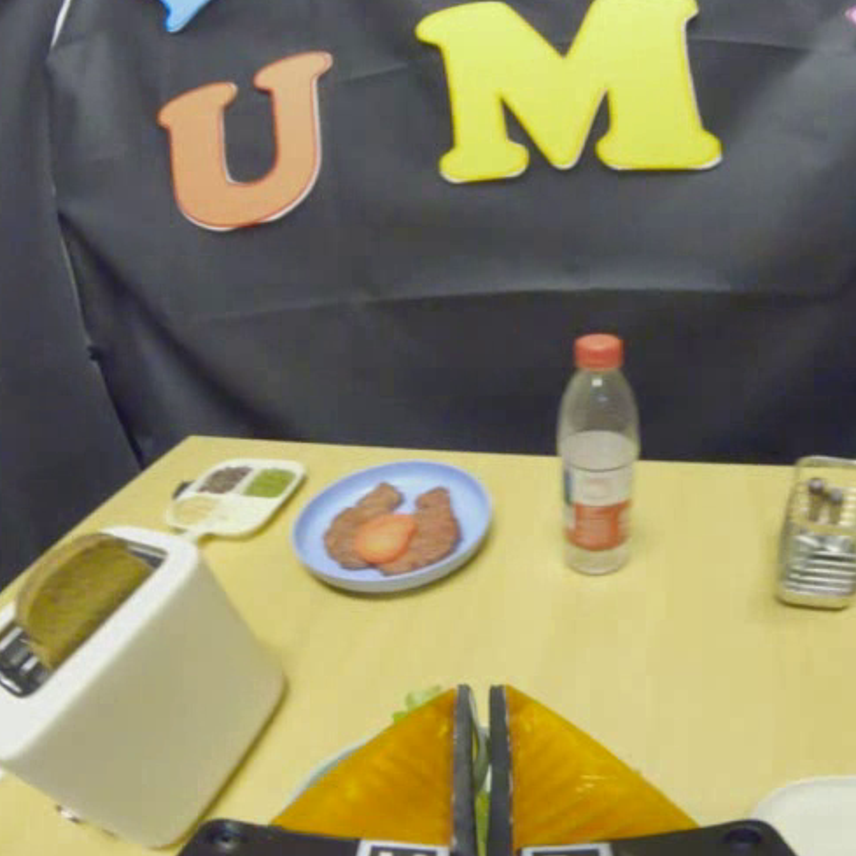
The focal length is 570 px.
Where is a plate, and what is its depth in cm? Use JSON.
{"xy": [419, 475], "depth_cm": 64.8}
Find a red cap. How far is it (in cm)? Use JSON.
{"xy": [597, 352], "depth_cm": 40.1}
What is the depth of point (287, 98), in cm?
62.7
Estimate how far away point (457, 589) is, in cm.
50.1
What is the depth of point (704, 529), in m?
0.548
